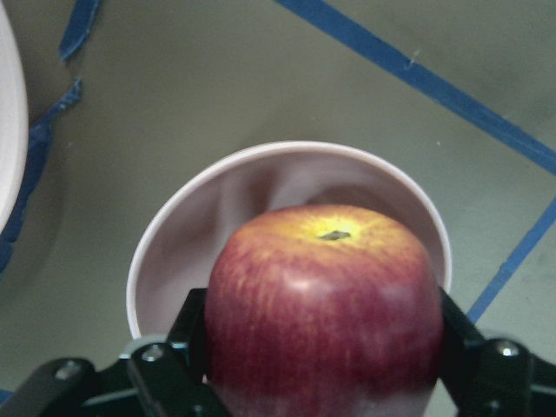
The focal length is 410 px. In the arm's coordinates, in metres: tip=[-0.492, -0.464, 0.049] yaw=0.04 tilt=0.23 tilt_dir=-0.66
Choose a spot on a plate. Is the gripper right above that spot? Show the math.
Plate: pixel (14, 122)
Where the gripper would land: (314, 305)
Error right in the image ≈ -0.100 m
Error up in the image ≈ 0.073 m
Image right, in the arm's axes = (cos(yaw), sin(yaw)) = (cos(0.04), sin(0.04)) = (0.999, 0.040)
Image up, in the arm's axes = (-sin(yaw), cos(yaw)) = (-0.040, 0.999)
Move = error right × image right + error up × image up = -0.100 × (0.999, 0.040) + 0.073 × (-0.040, 0.999) = (-0.103, 0.069) m
New position = tip + move = (-0.492, -0.464) + (-0.103, 0.069) = (-0.595, -0.395) m
Length of the move = √((-0.103)² + 0.069²) = 0.124 m
Lined up (within 0.02 m)? 0.124 ≥ 0.02, so no
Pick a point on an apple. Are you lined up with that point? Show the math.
Apple: pixel (323, 313)
Where the gripper would land: (314, 305)
Error right in the image ≈ -0.007 m, ignoring height (the point only appears right of the landing spot because of the viewpoint)
Error up in the image ≈ 0.026 m
Image right, in the arm's axes = (cos(yaw), sin(yaw)) = (cos(0.04), sin(0.04)) = (0.999, 0.040)
Image up, in the arm's axes = (-sin(yaw), cos(yaw)) = (-0.040, 0.999)
Move = error right × image right + error up × image up = -0.007 × (0.999, 0.040) + 0.026 × (-0.040, 0.999) = (-0.008, 0.026) m
New position = tip + move = (-0.492, -0.464) + (-0.008, 0.026) = (-0.500, -0.438) m
Length of the move = √((-0.008)² + 0.026²) = 0.027 m
Lined up (within 0.02 m)? 0.027 ≥ 0.02, so no
